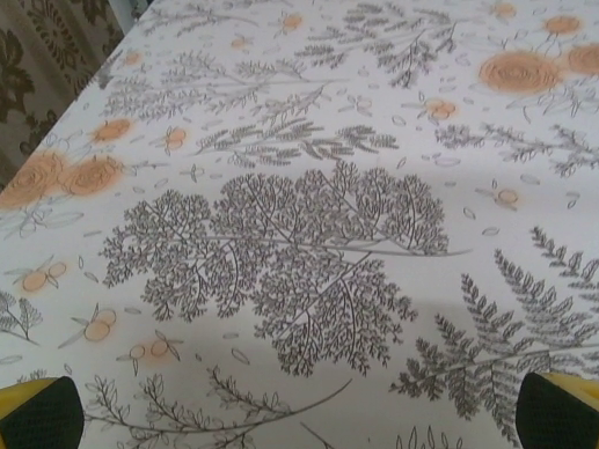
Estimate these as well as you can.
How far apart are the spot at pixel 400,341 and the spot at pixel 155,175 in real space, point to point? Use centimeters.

15.3 centimeters

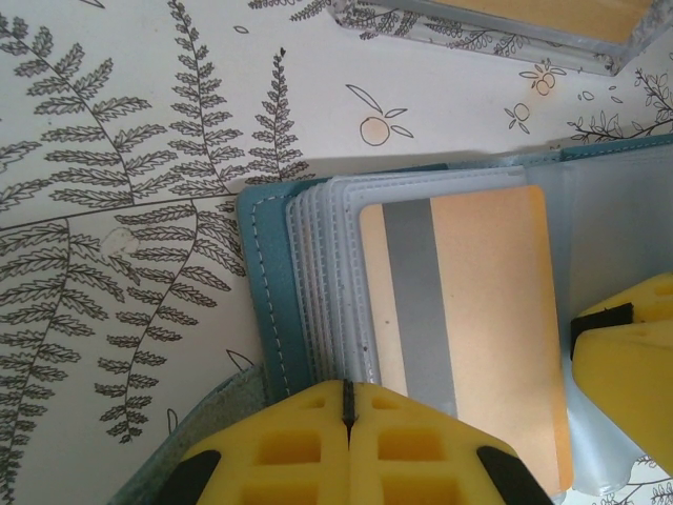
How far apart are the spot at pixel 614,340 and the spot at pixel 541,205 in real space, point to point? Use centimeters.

3.8 centimeters

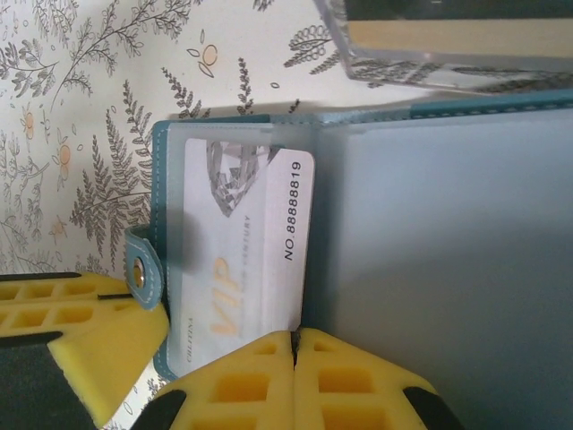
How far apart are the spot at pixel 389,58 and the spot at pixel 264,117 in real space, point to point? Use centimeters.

4.2 centimeters

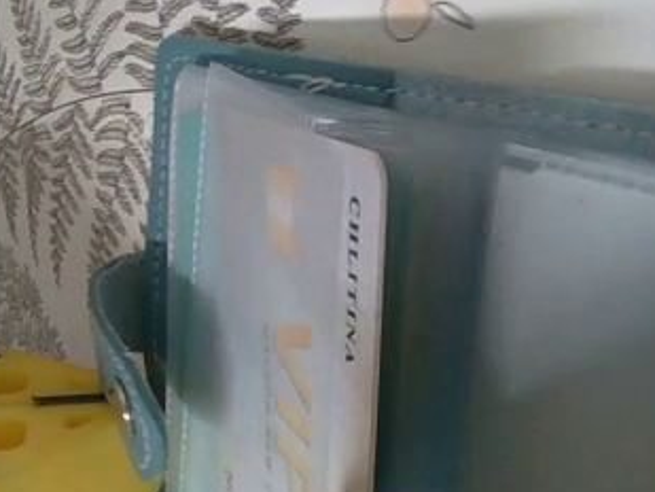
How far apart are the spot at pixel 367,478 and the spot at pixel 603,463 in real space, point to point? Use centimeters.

2.4 centimeters

